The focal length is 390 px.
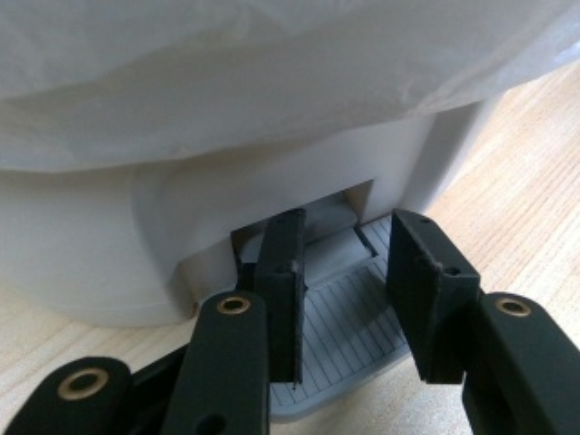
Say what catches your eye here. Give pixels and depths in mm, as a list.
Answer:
- pedal (341, 334): 93 mm

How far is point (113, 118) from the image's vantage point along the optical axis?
37 millimetres

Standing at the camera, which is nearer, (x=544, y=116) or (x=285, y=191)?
(x=285, y=191)

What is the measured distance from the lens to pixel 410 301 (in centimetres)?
8.2

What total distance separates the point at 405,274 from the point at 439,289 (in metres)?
0.017

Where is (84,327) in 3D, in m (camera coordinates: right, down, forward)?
(-0.059, 0.032, 0.117)

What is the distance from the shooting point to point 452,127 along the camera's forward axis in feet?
0.260

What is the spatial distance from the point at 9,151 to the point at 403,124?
0.199 feet

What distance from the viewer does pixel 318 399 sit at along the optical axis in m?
0.087

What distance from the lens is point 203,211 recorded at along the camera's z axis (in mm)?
68

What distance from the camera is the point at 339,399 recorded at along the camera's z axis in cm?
9.1

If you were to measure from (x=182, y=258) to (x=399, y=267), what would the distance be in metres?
0.048

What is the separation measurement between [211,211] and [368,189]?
0.041 m

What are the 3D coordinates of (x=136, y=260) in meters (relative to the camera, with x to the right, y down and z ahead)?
(-0.025, 0.007, 0.065)

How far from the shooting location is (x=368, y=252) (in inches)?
4.10

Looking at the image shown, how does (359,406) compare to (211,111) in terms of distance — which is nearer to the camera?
(211,111)

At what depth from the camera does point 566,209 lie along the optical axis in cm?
14.2
